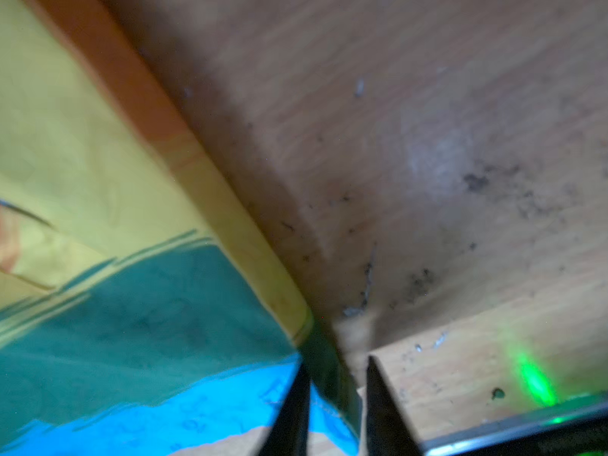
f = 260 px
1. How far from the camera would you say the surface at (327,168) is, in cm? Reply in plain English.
The camera sees the surface at (327,168) at a depth of 6.8cm.
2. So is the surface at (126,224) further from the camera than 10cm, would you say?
nope
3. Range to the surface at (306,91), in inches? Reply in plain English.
Along the camera's viewing axis, the surface at (306,91) is 2.4in out.
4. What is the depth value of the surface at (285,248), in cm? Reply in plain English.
The range from the camera to the surface at (285,248) is 8.0cm.
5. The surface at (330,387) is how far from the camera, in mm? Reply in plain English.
From the lens, the surface at (330,387) is about 95mm away.
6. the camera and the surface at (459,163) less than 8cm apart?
yep
